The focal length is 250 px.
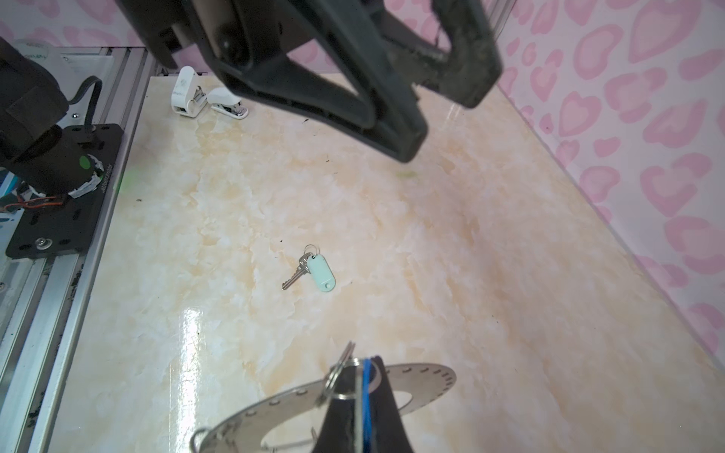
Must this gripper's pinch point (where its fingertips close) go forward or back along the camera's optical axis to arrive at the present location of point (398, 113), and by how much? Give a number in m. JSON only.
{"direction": "back", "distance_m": 0.036}

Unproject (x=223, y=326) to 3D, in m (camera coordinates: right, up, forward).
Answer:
(-0.147, -0.099, 0.273)

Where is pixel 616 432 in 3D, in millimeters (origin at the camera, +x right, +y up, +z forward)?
(271, -202, 268)

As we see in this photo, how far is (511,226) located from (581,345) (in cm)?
16.2

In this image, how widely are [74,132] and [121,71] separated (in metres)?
0.173

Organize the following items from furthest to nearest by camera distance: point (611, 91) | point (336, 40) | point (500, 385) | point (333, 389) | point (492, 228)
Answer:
point (611, 91)
point (492, 228)
point (500, 385)
point (333, 389)
point (336, 40)

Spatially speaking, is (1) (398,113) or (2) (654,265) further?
(2) (654,265)

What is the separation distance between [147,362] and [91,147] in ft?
0.986

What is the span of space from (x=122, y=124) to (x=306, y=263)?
0.366 metres

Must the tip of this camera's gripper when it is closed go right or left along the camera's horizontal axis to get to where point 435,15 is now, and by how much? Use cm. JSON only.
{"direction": "right", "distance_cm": 2.1}

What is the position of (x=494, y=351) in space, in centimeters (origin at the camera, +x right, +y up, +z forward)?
(15.6, -13.4, 29.4)

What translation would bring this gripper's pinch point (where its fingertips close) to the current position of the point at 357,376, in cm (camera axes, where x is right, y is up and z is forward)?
(-0.1, 0.6, -1.4)

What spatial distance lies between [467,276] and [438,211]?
0.324 feet

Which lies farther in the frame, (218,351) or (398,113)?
(218,351)

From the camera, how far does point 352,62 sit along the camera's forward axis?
0.195 feet

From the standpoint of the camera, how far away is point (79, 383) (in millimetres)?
236

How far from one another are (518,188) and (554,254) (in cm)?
11.5

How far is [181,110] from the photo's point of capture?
0.411 m

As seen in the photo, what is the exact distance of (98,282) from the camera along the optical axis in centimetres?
28.0

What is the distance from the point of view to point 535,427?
26.2 cm

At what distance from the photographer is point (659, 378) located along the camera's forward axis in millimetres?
301

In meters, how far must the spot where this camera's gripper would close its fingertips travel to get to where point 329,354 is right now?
0.195

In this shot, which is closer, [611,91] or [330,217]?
[330,217]

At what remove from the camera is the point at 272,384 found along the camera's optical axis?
0.829ft

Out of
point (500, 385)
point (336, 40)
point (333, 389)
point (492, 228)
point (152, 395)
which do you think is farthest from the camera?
point (492, 228)

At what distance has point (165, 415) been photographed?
232 mm

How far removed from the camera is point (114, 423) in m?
0.225
